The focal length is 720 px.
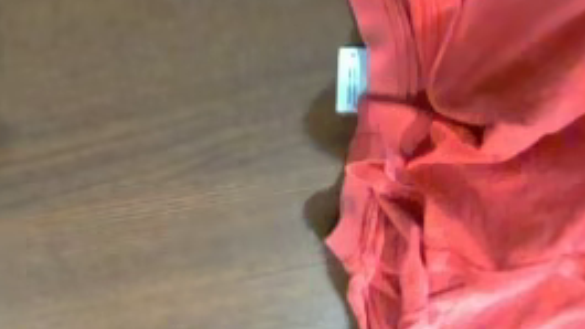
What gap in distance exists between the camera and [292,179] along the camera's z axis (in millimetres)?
384

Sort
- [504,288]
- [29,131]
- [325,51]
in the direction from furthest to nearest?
1. [504,288]
2. [325,51]
3. [29,131]

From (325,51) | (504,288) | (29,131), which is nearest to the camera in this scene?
(29,131)

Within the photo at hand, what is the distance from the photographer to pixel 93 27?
0.343m

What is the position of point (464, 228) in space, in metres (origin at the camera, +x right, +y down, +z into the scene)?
(0.084, 0.032, 0.379)

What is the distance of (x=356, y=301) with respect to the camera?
1.303 ft

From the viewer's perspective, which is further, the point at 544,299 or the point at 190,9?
the point at 544,299

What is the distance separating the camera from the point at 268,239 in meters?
0.387

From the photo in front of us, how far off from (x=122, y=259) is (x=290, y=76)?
129 mm

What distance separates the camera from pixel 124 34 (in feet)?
1.140

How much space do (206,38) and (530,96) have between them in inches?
6.36

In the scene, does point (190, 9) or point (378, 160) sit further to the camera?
point (378, 160)

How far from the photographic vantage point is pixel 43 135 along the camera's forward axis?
1.134ft

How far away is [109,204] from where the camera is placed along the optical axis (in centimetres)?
36.1

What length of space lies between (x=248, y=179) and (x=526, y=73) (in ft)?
0.483

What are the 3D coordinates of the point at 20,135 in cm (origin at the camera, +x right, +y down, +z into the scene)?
(-13.6, -1.4, 34.3)

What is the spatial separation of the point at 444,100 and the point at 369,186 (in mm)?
57

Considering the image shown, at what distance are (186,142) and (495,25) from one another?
16.5cm

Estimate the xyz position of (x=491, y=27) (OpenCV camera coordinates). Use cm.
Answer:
(9.6, -6.8, 37.7)

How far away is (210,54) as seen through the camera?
361 mm

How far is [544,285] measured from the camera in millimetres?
424

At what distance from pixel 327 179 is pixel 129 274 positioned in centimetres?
11.7
